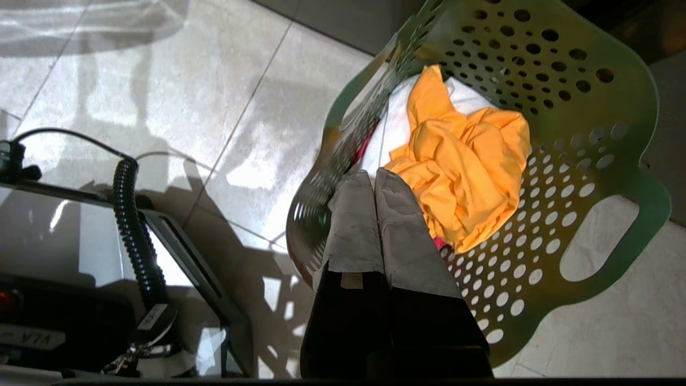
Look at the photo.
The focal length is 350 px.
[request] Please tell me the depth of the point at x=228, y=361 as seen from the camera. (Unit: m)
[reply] From the lens, the point at x=228, y=361 is about 0.410 metres away.
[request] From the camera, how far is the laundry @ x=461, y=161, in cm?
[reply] The depth of the laundry @ x=461, y=161 is 44.4 centimetres.
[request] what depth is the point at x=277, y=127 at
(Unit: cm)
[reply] The camera sees the point at x=277, y=127 at a depth of 62.9 centimetres.
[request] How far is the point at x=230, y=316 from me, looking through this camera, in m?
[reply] In this image, the depth of the point at x=230, y=316 is roughly 0.419 metres.
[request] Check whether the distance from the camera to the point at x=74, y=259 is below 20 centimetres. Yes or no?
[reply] No.
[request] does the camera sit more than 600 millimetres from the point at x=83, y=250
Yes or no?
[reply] No.
